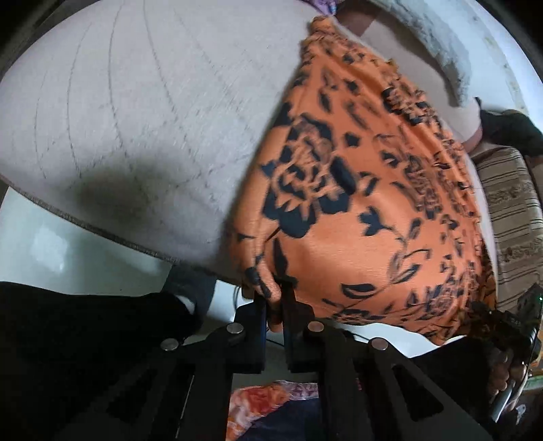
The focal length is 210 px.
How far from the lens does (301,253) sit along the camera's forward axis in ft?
0.41

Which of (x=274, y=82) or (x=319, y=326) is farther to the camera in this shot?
(x=274, y=82)

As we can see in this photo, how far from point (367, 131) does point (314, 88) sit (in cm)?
7.3

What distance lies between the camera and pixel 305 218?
12.4cm

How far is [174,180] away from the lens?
0.412 feet

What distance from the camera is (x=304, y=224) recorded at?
0.404 ft

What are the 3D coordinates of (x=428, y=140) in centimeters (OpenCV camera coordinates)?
(25.4, -14.8, 24.0)

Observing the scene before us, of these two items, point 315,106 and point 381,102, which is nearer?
point 315,106

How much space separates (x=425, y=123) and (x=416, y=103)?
46mm

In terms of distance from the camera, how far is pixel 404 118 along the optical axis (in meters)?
0.23

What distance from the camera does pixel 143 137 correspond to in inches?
4.52

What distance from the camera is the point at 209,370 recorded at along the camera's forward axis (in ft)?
0.17

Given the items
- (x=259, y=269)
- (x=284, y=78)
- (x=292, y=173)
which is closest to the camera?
(x=259, y=269)

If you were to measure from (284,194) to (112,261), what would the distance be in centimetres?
68.8

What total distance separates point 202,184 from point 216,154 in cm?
2.4

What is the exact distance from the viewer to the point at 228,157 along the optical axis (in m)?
0.14

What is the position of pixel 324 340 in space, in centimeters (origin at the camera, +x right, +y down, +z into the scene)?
(1.9, 3.7, 6.4)
